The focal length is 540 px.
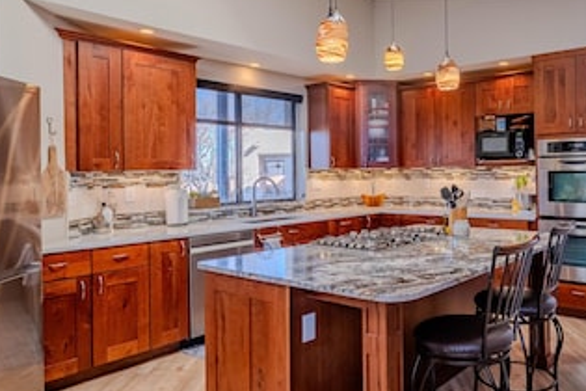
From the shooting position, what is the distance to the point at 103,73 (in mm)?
4124

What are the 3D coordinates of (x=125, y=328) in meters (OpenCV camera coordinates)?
(-1.09, 0.89, 3.98)

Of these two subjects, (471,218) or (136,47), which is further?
(471,218)

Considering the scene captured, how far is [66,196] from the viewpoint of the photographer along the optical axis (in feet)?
13.3

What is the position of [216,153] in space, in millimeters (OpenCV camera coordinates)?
(-696, -417, 5412)

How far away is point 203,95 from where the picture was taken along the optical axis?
5.23 meters

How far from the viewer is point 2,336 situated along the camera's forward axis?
2948 millimetres

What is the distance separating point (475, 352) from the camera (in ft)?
7.44

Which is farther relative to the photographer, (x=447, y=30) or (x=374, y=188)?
(x=374, y=188)

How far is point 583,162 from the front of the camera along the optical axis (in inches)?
171

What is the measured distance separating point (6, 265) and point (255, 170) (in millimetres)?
3053

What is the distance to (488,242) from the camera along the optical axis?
10.2 feet

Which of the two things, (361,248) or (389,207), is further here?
(389,207)

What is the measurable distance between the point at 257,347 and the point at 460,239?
148 centimetres

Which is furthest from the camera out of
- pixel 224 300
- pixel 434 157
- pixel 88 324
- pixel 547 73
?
pixel 434 157

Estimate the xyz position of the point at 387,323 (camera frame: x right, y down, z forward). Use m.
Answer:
(0.38, 0.49, 2.06)

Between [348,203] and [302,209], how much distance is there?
0.74 meters

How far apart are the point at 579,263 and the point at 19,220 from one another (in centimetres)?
418

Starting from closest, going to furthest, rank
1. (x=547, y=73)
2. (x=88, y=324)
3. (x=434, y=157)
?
(x=88, y=324) → (x=547, y=73) → (x=434, y=157)

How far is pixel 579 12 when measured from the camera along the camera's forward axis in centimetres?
433

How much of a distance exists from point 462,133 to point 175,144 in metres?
3.01

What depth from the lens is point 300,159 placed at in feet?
20.1

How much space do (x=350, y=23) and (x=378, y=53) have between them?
580 millimetres
